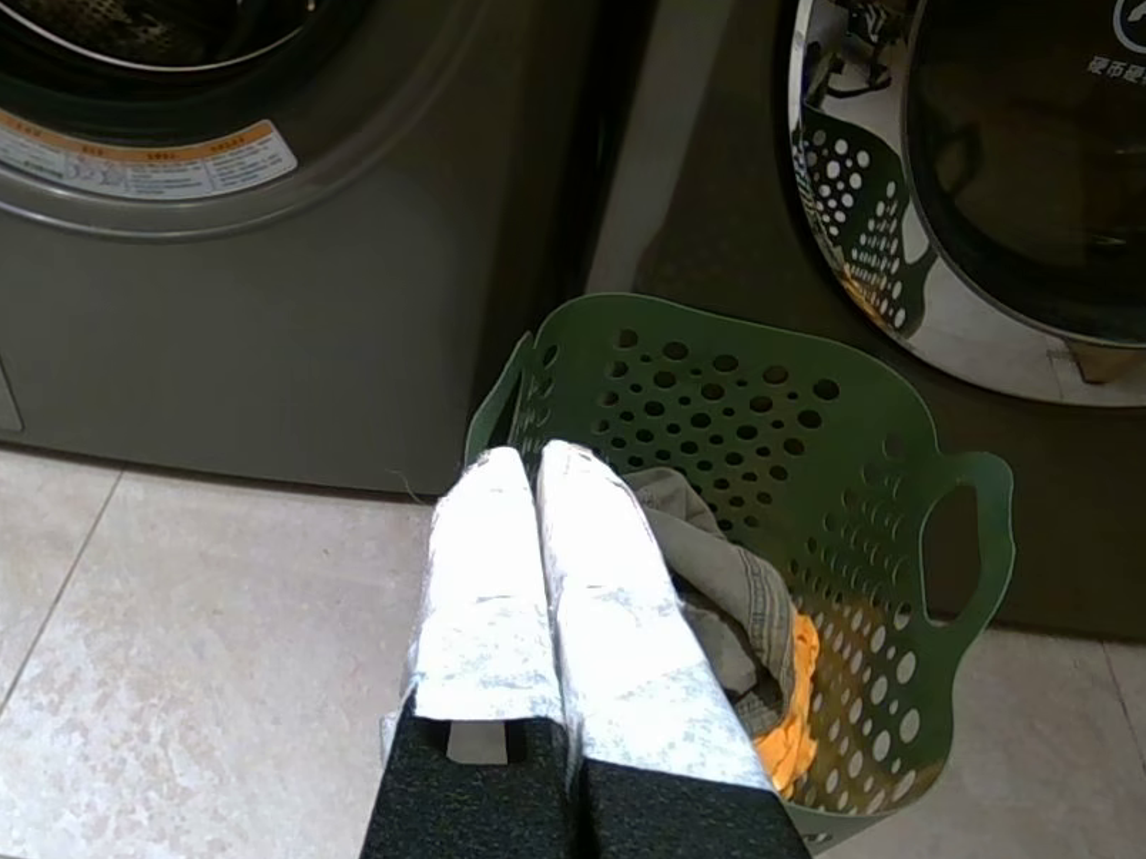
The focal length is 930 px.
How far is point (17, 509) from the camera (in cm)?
89.6
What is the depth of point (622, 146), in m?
0.621
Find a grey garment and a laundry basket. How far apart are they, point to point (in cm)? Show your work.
Grey garment: at (734, 591), depth ≈ 65.3 cm
Laundry basket: at (760, 406), depth ≈ 72.4 cm
Gap in the image plane ≈ 14.3 cm
Depth gap = 72.4 − 65.3 = 7.1 cm
Distance = √(gap in the image plane² + depth gap²) = √(14.3² + 7.1²) = 16.0 cm
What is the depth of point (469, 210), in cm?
67.4
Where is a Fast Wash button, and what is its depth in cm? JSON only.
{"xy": [241, 161], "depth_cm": 64.9}
